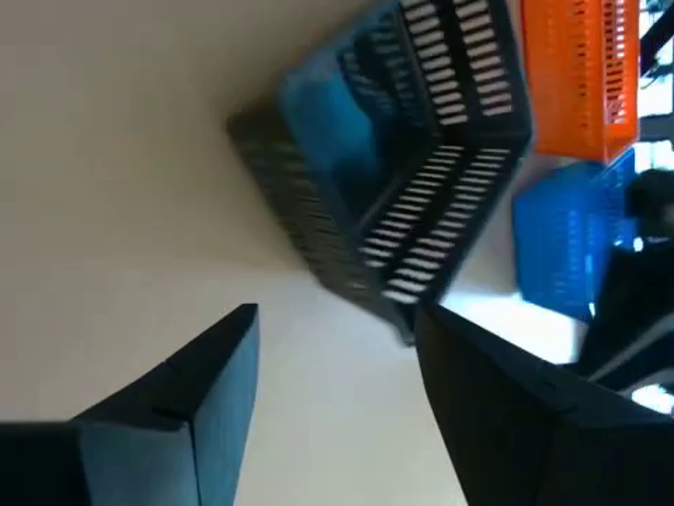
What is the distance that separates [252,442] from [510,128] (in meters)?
0.214

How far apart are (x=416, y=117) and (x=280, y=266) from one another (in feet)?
0.431

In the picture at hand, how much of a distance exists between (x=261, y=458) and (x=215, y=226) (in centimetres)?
10.8

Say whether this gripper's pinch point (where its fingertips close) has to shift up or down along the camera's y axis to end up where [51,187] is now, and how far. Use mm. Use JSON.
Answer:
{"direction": "up", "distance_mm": 39}

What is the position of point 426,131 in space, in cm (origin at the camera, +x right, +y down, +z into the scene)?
(5.4, -7.4, 28.1)

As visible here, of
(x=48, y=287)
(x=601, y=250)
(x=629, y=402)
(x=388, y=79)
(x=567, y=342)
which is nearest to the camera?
(x=629, y=402)

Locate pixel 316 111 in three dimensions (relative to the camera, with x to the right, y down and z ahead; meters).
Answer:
(-0.010, -0.067, 0.218)

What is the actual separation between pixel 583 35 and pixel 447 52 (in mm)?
164

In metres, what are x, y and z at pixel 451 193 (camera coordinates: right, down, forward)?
(0.061, -0.032, 0.250)

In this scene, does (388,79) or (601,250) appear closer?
(388,79)

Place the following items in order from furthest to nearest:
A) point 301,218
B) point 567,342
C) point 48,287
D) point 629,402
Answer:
point 567,342, point 301,218, point 48,287, point 629,402

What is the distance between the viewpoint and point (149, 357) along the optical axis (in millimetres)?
162

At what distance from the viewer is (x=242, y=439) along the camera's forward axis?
8.6 cm

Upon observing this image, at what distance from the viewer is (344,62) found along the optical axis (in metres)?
0.231

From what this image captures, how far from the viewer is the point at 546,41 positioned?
1.202 ft

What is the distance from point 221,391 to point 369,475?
226 millimetres

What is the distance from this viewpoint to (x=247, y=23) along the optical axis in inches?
7.44

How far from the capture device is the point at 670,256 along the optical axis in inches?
9.68

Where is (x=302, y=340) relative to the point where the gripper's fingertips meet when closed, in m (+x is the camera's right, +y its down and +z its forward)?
(-0.020, 0.024, 0.111)

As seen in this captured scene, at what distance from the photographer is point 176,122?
0.167m

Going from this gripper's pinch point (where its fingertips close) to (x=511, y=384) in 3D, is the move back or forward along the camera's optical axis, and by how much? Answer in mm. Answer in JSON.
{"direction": "back", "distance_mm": 41}

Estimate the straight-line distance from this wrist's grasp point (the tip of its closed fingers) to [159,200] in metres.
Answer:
0.095

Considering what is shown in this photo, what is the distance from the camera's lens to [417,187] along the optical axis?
26.0 centimetres

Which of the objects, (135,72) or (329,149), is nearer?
(135,72)

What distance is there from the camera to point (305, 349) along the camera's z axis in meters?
0.222

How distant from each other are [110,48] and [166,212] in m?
0.058
